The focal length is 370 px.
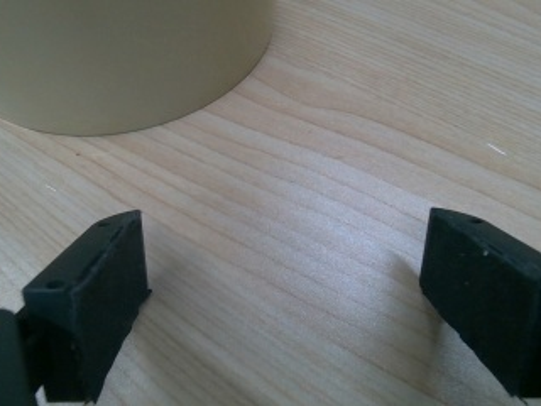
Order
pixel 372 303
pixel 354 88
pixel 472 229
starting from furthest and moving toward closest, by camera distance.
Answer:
pixel 354 88
pixel 372 303
pixel 472 229

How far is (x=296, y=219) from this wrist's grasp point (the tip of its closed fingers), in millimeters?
5

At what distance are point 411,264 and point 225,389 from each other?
0.201ft

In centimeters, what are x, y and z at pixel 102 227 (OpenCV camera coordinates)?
(-3.6, 0.5, 7.7)

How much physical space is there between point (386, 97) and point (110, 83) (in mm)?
96

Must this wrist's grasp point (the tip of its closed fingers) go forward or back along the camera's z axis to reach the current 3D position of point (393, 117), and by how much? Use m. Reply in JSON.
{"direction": "forward", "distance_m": 0.022}

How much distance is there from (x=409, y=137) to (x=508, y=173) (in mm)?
33

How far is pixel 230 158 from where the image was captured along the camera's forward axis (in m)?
0.123

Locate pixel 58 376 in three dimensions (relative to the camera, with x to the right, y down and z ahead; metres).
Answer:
(-0.035, 0.029, 0.059)

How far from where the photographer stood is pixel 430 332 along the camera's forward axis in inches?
3.87

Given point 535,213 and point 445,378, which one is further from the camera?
point 535,213

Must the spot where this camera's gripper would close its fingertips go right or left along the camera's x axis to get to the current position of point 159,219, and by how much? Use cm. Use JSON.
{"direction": "left", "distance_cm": 3.7}

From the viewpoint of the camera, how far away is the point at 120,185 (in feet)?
0.381

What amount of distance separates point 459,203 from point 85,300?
0.108m

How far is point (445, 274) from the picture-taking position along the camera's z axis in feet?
0.266

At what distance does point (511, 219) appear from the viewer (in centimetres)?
11.6

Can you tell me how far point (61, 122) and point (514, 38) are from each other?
0.181 meters

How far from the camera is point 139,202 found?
11.4 cm

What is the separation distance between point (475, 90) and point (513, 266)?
10.2cm

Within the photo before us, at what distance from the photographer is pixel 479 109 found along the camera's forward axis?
0.453ft

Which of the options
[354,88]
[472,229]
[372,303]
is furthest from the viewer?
[354,88]

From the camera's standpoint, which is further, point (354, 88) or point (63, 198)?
point (354, 88)

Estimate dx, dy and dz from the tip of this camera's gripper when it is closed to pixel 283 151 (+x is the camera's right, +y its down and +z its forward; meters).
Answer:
(0.001, -0.024, 0.012)

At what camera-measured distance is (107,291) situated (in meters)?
0.067

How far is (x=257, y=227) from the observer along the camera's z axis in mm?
111

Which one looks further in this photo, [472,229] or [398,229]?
[398,229]

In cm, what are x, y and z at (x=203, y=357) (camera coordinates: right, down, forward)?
(-1.7, 3.9, 9.3)
